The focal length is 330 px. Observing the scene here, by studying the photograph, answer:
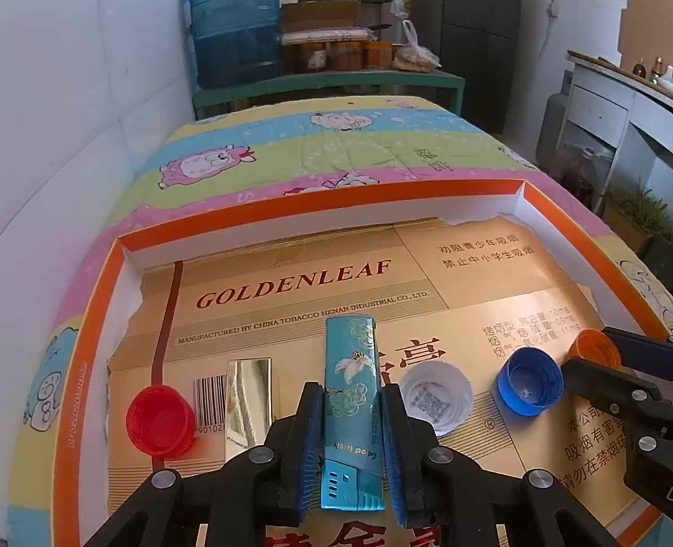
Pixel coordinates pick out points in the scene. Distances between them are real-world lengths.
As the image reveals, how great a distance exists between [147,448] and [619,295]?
0.261 metres

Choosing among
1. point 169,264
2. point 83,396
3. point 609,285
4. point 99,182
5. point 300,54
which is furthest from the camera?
point 300,54

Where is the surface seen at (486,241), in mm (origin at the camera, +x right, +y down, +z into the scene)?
(102, -24, 207)

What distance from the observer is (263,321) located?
0.531 feet

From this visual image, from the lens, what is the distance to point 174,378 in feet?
0.435

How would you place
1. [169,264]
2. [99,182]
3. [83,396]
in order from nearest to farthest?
1. [83,396]
2. [169,264]
3. [99,182]

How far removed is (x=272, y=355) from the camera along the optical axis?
0.143 metres

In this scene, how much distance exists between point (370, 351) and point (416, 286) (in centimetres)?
6.0

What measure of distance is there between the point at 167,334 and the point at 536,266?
0.747 ft

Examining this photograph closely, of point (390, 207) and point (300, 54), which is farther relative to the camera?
point (300, 54)

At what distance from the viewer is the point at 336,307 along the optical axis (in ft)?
0.547

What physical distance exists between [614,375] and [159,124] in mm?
667

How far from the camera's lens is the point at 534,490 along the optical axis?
54mm

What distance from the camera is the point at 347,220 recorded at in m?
0.213

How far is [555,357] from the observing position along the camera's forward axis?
13.5cm

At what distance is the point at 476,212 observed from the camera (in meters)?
0.226

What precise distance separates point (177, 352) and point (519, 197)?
25.8 cm

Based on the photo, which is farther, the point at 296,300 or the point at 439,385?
the point at 296,300

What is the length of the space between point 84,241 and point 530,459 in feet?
1.219

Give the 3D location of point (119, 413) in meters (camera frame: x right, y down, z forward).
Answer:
(-0.105, 0.063, 0.120)

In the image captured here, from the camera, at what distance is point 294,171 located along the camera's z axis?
30.4cm

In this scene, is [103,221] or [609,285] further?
[103,221]

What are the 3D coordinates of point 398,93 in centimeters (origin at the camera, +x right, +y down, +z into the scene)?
(38.1, -118.5, 186.1)
